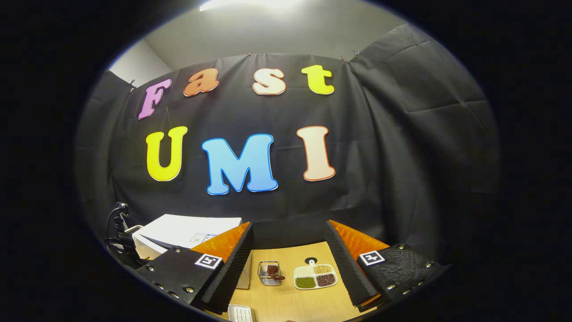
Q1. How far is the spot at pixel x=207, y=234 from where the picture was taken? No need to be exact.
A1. Approx. 366 mm.

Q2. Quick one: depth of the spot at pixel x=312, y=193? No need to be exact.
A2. Approx. 678 mm.

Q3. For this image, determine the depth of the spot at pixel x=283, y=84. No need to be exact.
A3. Approx. 682 mm.

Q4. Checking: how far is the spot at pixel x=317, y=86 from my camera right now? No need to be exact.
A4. Approx. 716 mm.

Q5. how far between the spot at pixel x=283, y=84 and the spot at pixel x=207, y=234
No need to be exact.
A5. Approx. 867 mm.

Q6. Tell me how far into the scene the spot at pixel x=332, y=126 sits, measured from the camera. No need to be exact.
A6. Approx. 721 mm.

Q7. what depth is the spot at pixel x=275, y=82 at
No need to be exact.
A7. Approx. 673 mm.

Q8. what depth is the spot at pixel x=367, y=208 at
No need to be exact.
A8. Approx. 694 mm.

